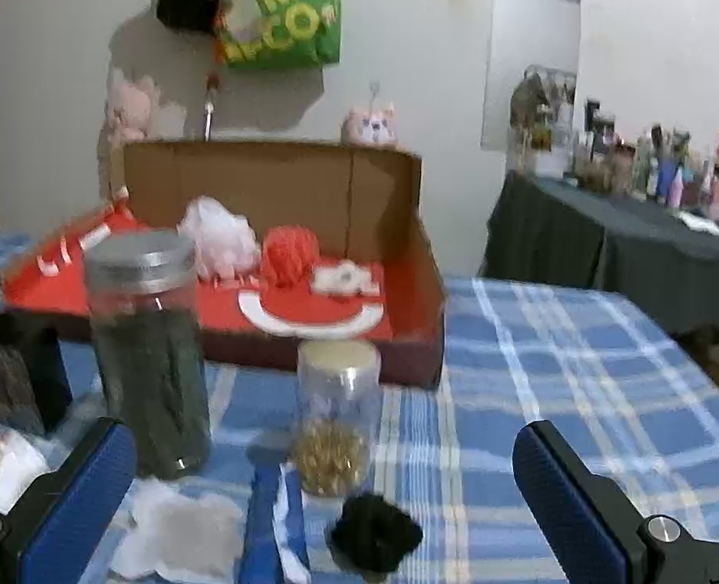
The spot at pixel (214, 497) is at a depth of 225mm.
The camera sees the spot at pixel (592, 277) at a depth of 824mm.
In terms of distance to the camera, between the spot at pixel (12, 452) and the spot at pixel (576, 89) the larger belongs to the spot at pixel (576, 89).
The Euclidean distance from the spot at pixel (709, 154) to the spot at pixel (576, 89) measures 565mm.
